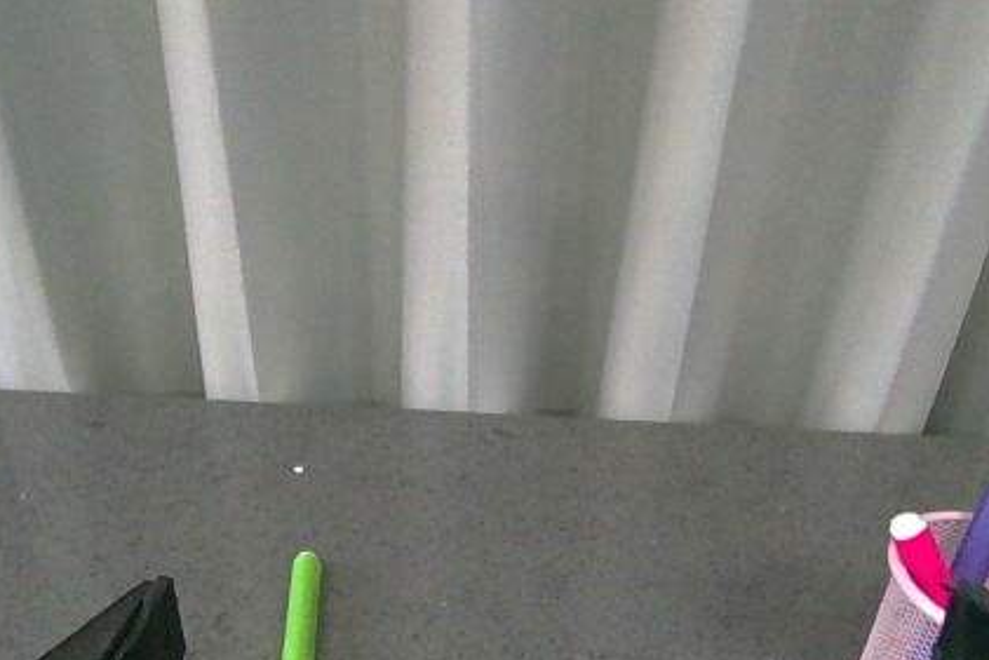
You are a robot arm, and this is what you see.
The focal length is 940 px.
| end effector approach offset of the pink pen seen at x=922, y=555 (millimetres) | 241 |
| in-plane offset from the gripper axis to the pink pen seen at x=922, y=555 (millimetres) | 188 right, then 181 down |
